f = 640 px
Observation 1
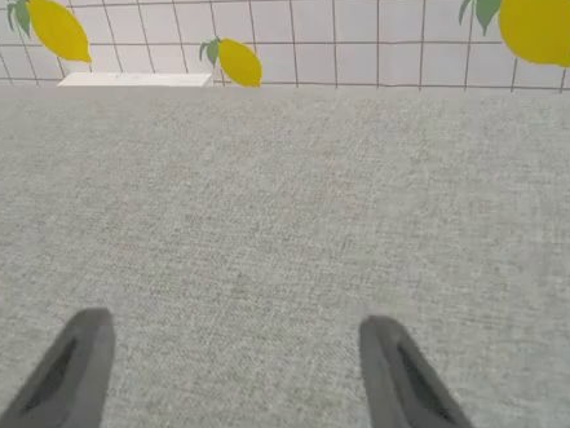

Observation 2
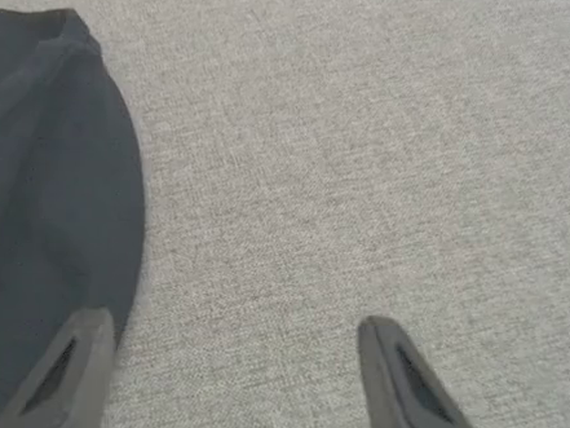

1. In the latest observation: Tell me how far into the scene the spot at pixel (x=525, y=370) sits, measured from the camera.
169 mm
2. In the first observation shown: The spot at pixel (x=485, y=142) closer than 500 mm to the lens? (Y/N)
Y
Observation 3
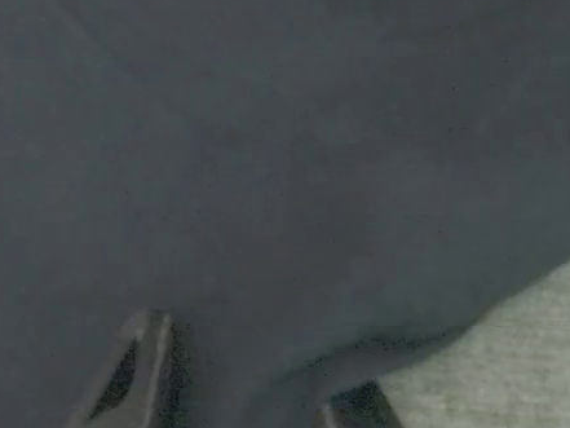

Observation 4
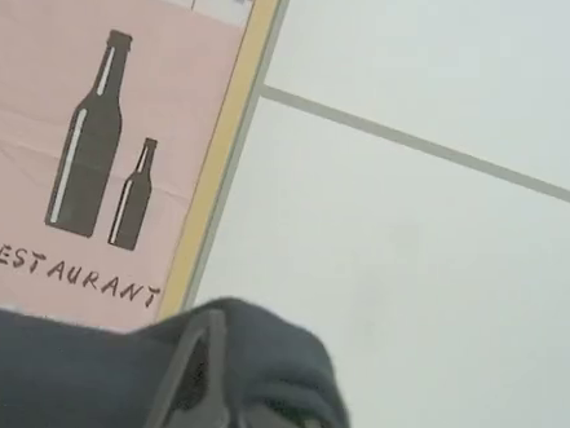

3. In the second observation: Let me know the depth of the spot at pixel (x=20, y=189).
193 mm
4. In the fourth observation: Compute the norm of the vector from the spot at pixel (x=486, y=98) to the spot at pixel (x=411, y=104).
81 mm
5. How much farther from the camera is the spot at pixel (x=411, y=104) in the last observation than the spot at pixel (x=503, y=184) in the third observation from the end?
481 mm
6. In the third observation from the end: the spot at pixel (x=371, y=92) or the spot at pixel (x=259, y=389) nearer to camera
The spot at pixel (x=259, y=389)
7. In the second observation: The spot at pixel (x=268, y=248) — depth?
191 mm
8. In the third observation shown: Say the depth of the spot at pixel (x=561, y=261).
103 mm
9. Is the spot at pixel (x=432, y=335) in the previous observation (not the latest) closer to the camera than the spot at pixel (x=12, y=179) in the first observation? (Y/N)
Y
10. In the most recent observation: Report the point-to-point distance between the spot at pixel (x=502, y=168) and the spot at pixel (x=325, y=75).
220 mm
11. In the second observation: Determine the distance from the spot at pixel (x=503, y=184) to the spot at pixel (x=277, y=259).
75 mm
